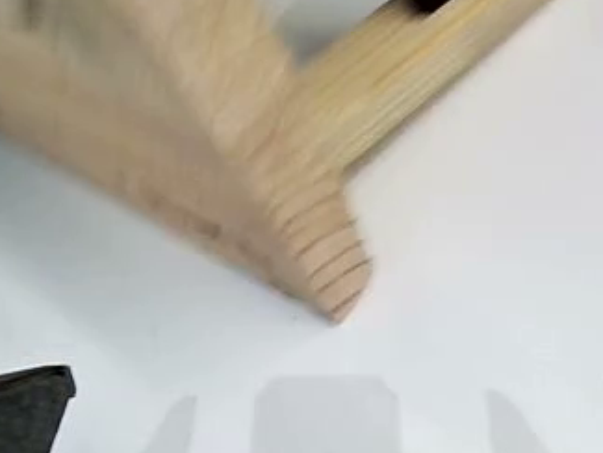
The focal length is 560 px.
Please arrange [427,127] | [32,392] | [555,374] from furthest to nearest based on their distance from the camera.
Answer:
1. [427,127]
2. [555,374]
3. [32,392]

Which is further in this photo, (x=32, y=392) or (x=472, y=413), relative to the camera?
(x=472, y=413)

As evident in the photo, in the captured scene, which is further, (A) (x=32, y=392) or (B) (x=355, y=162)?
(B) (x=355, y=162)

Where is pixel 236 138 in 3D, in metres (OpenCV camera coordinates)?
(-0.014, -0.019, 0.136)

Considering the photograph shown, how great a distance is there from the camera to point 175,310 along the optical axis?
201 mm

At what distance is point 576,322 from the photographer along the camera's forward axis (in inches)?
6.11

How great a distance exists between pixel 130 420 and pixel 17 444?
93 millimetres

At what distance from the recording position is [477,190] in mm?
196

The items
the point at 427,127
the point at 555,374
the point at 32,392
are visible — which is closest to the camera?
the point at 32,392

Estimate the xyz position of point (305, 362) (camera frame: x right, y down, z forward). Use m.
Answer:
(0.001, 0.042, 0.172)

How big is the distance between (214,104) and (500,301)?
99mm

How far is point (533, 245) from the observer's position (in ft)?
0.575

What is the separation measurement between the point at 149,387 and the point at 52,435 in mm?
87

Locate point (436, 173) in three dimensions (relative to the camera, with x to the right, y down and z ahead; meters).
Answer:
(0.049, -0.019, 0.206)

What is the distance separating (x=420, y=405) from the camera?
0.153 meters

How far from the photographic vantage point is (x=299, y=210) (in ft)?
0.515

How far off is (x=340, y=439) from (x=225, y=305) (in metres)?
0.066

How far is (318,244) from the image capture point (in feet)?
0.540

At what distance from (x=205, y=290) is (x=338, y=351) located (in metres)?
0.057

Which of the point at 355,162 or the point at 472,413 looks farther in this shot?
the point at 355,162

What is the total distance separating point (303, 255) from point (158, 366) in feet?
0.214

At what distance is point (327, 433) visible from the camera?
15.6cm

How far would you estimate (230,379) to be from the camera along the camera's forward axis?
0.176 metres
